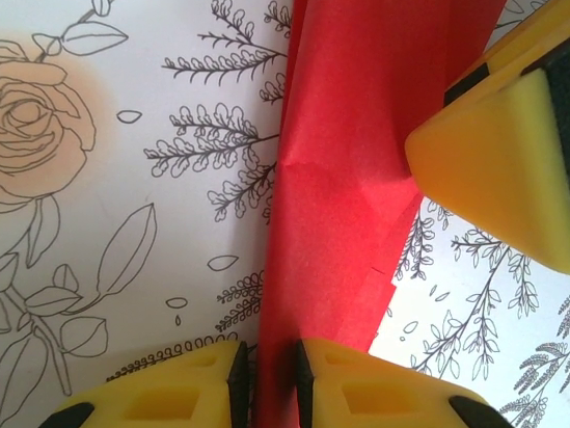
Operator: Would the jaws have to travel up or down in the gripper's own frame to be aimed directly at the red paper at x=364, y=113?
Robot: up
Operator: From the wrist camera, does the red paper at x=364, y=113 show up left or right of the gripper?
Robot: right
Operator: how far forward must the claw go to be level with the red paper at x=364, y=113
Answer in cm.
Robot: 2.9
